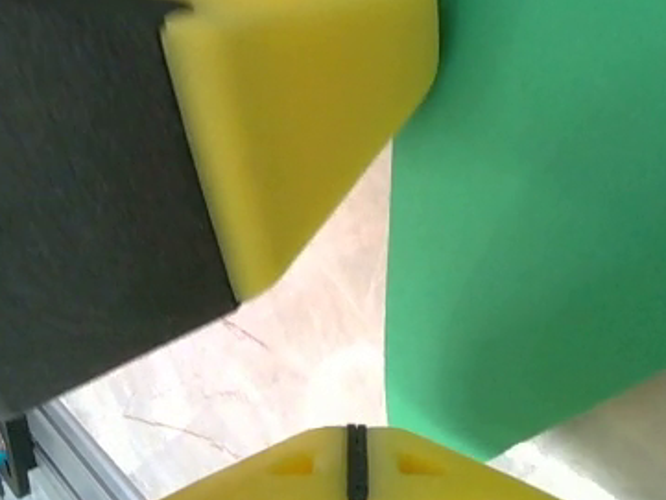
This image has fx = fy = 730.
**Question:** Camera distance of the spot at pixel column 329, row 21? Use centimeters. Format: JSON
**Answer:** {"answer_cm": 7.0}

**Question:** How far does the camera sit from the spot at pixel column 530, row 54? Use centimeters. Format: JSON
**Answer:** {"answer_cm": 8.2}

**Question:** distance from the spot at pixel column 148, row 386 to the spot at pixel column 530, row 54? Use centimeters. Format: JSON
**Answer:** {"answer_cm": 15.8}

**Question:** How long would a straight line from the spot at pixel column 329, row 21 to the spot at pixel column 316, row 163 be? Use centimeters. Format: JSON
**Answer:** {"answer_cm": 1.5}

